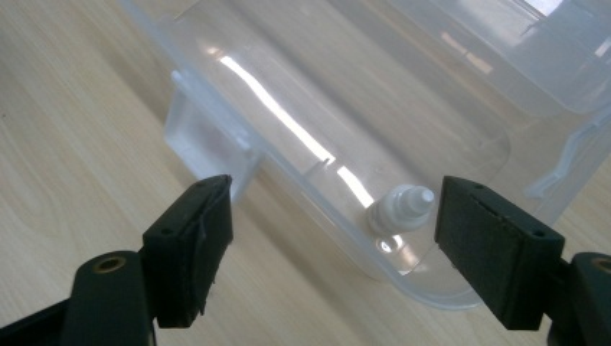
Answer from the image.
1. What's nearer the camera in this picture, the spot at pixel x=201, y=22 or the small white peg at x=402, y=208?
That would be the small white peg at x=402, y=208.
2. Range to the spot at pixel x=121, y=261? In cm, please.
Its depth is about 6.5 cm.
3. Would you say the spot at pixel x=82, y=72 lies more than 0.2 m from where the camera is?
Yes
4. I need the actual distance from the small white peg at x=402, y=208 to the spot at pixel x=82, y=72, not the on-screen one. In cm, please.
Close to 29.4 cm.
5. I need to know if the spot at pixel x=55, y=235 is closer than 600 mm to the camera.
Yes
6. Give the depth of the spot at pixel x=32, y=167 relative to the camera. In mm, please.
Looks like 254 mm.
